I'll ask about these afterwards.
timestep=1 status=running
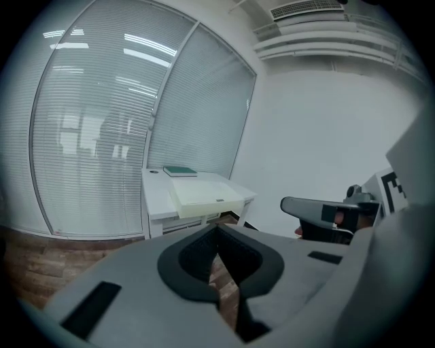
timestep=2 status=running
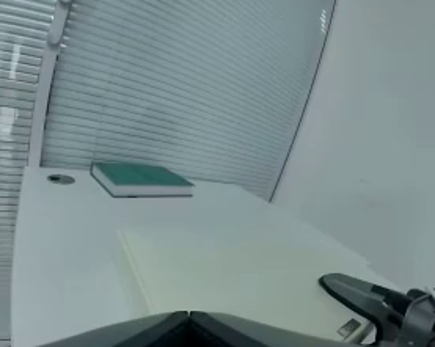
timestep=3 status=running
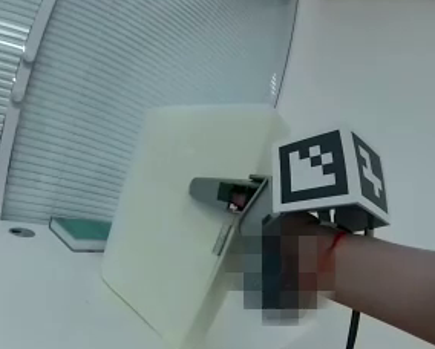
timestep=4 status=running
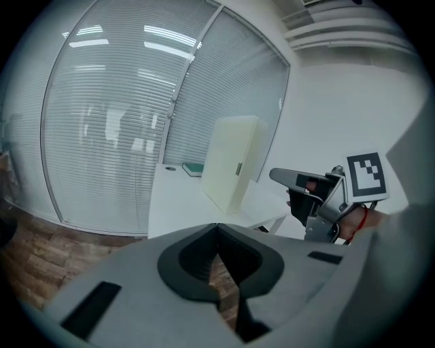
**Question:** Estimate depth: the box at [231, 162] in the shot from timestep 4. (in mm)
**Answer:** 326 millimetres.

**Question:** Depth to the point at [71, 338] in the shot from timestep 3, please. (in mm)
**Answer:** 179 millimetres.

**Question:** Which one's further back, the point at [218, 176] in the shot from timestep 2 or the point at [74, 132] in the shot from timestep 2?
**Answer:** The point at [218, 176] in the shot from timestep 2.

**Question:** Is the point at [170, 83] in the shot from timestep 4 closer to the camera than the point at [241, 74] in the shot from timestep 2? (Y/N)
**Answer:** Y.

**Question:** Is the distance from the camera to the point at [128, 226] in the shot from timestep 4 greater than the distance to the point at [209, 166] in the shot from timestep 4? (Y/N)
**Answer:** Y.

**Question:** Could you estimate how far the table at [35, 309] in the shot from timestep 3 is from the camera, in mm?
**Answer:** 195 millimetres.

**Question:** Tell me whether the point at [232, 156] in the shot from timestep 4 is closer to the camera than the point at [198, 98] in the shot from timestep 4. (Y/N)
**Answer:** Y.

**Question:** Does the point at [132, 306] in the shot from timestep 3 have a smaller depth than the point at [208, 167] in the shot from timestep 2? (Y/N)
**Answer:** Y.

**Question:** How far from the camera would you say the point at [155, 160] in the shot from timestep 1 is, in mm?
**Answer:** 794 millimetres.

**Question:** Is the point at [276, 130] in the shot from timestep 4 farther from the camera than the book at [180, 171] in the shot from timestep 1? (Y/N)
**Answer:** Y.

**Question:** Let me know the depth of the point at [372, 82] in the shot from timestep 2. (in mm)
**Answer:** 984 millimetres.

